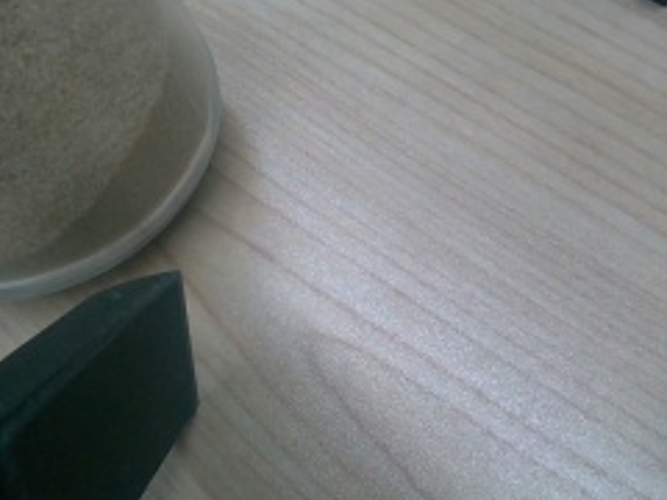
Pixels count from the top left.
Which is closer: the spot at (318,379), the spot at (501,34)? Answer in a sentence.
Answer:
It looks like the spot at (318,379) is nearer.
is the spot at (340,387) closer than 7 centimeters to the camera
(Y/N)
Answer:
N
What's the straight distance from the spot at (496,70) over to the spot at (37,368) (cm)? Tell me briefly.
Answer:
~11.5 centimeters
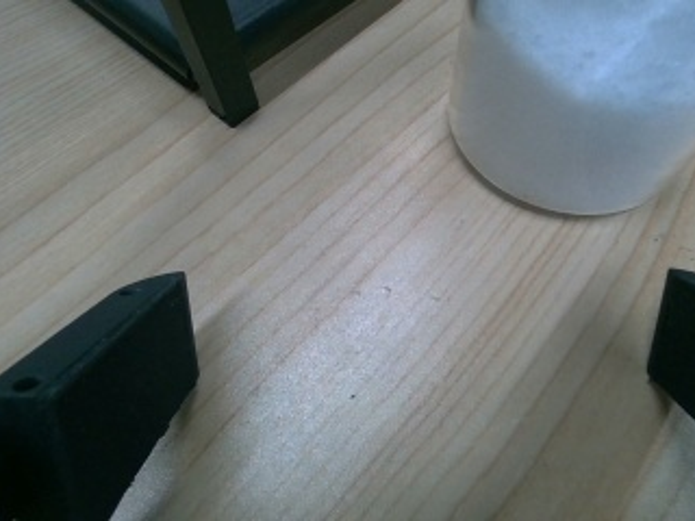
Which is closer: the spot at (33,92), the spot at (578,387)? Answer in a sentence.
Answer:
It looks like the spot at (578,387) is nearer.
is the spot at (313,268) closer than 21 centimeters to the camera
(Y/N)
Answer:
Y
What's the straight distance from the spot at (40,87) over to the spot at (85,183) (cm)? Tell me briefly.
Answer:
~3.2 centimeters
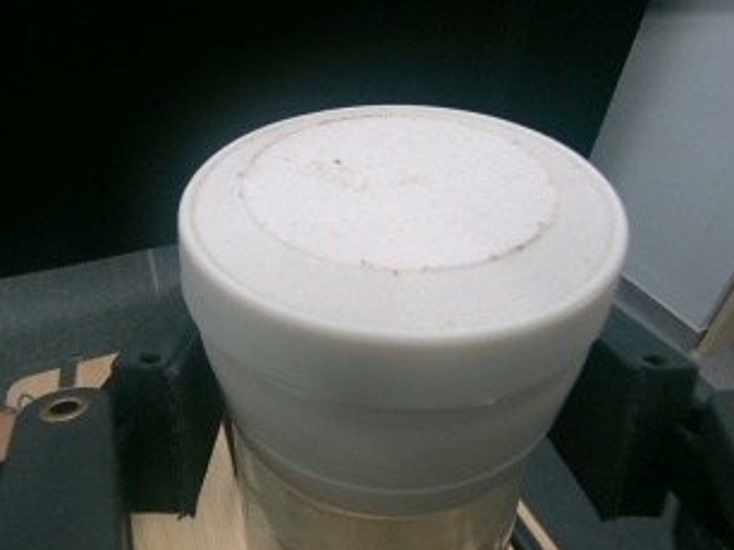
Which is closer: the spot at (551,123), the spot at (725,115)? Answer in a sentence.
Answer:
It looks like the spot at (725,115) is nearer.
is the spot at (249,72) closer than 100 centimeters to the camera
(Y/N)
Answer:
N
What's the straight distance from the spot at (641,151) over to the spot at (663,426) (cm)? Tell me briefly.
Answer:
~165.6 centimeters
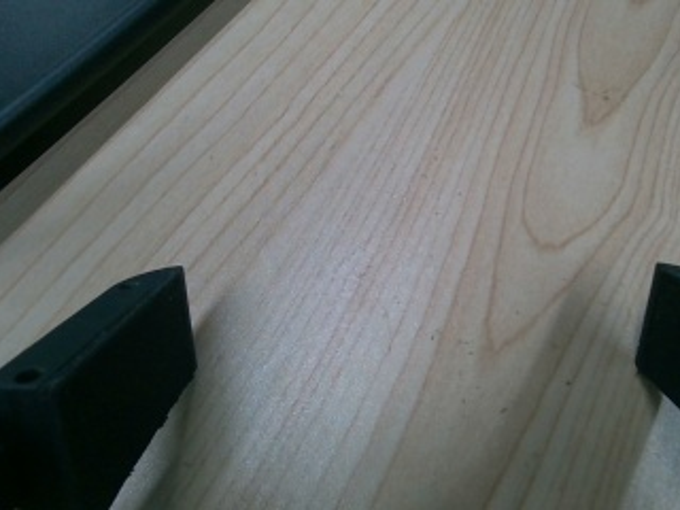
Which is closer: the spot at (77,96), the spot at (253,347)? Answer in a sentence.
Answer:
It looks like the spot at (253,347) is nearer.
is the spot at (171,52) closer than 30 centimeters to the camera
(Y/N)
Answer:
Y
What's the straight distance from the spot at (591,217) over to the spot at (253,347) (cm)? Tell me briefly.
Answer:
~10.0 centimeters
